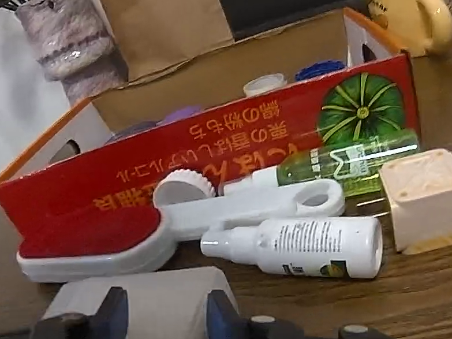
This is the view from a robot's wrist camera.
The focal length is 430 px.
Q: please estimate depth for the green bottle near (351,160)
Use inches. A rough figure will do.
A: Roughly 9 inches.
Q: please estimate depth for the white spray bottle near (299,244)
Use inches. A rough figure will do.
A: Roughly 8 inches.
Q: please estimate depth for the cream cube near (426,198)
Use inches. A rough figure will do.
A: Roughly 7 inches.
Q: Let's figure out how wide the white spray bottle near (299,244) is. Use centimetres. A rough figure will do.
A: About 3 centimetres across.
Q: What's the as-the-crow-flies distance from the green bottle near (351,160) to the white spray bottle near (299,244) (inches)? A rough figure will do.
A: 3 inches or so.
